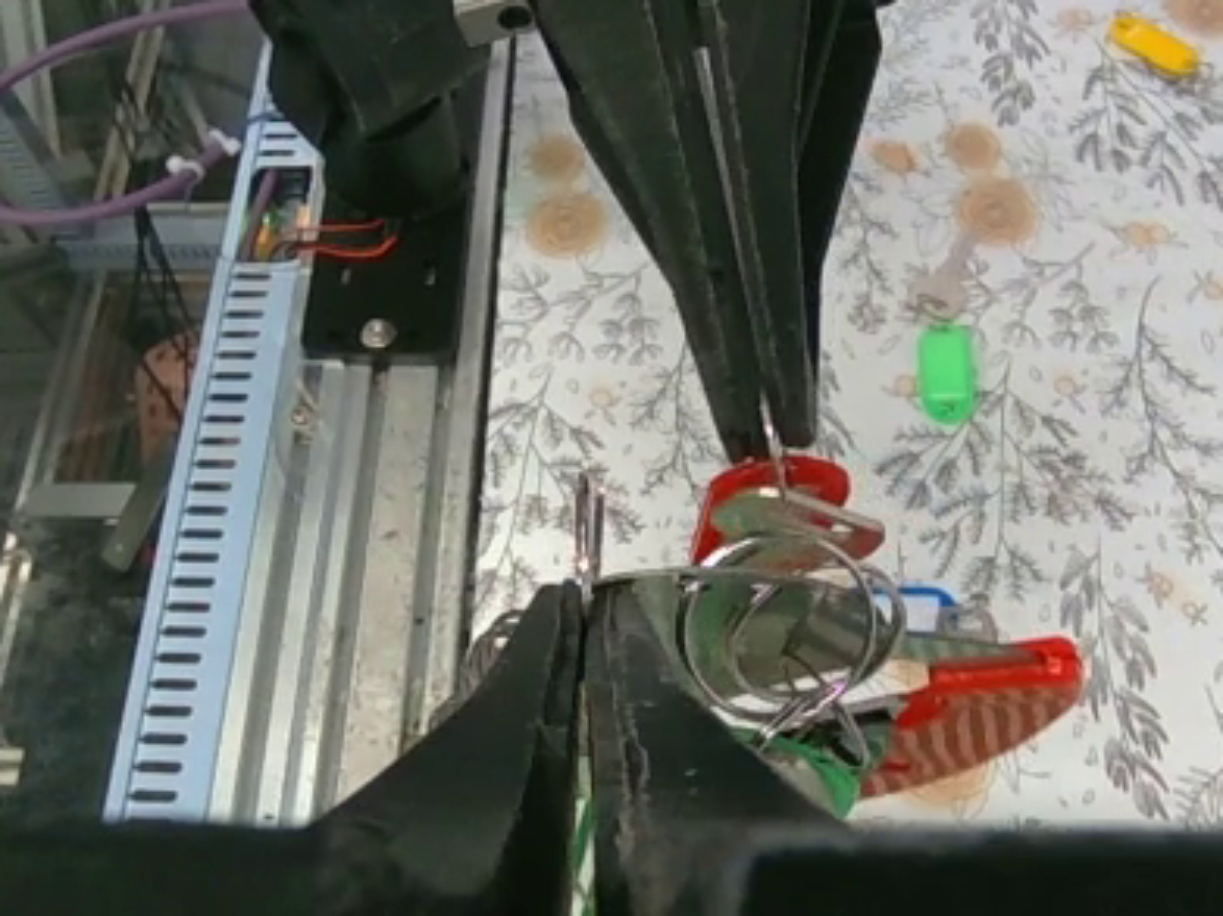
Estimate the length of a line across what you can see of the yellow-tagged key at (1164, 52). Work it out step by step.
Physical size ~ 4.7 cm
Edges: (1115, 22), (1195, 71)
Apparent size = sqrt((1195 - 1115)**2 + (71 - 22)**2) = 94 px
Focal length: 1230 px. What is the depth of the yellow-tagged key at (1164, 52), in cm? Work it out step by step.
Distance from the camera = focal length * physical size / apparent size = 1230 * 4.7 / 94 = 61.5 cm
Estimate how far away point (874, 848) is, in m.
0.034
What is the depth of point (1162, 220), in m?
0.571
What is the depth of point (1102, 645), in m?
0.479
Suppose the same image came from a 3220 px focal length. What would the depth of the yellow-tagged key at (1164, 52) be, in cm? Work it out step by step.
Distance from the camera = focal length * physical size / apparent size = 3220 * 4.7 / 94 = 161.0 cm
